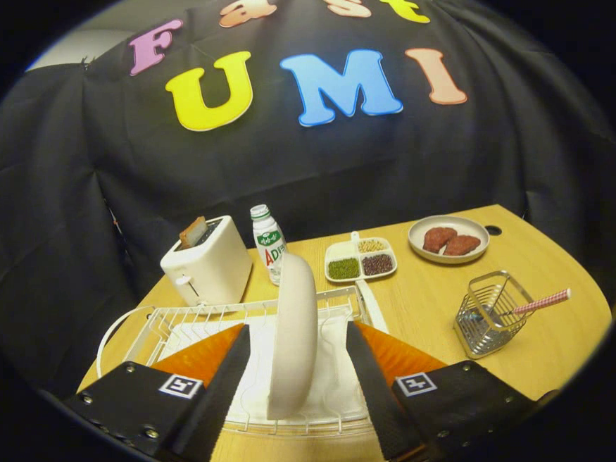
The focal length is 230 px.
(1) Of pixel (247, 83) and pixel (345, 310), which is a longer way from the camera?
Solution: Pixel (247, 83)
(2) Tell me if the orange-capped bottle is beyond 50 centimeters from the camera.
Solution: Not in view
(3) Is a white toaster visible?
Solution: Yes
